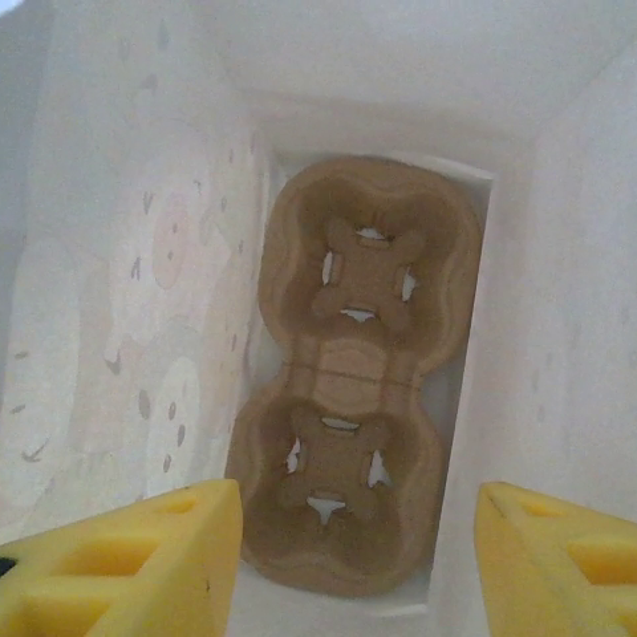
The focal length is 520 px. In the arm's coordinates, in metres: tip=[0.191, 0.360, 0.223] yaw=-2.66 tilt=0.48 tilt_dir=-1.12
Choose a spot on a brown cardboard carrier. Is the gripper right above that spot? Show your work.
Brown cardboard carrier: pixel (352, 398)
Going straight down, the gripper lands at: (350, 391)
Error right in the picture: about 0.000 m
Error up in the picture: about -0.004 m
Picture right, in the arm's axes = (cos(yaw), sin(yaw)) = (cos(-2.66), sin(-2.66)) = (-0.886, -0.463)
Picture up, in the arm's axes = (-sin(yaw), cos(yaw)) = (0.463, -0.886)
Move = error right * picture right + error up * picture up = 0.000 * (-0.886, -0.463) + (-0.004) * (0.463, -0.886) = (-0.002, 0.004) m
Goal = tip + move = (0.191, 0.360) + (-0.002, 0.004) = (0.189, 0.364) m
Length of the move = sqrt((-0.002)^2 + 0.004^2) = 0.004 m
Lined up (within 0.02 m)? 0.004 < 0.02, so yes
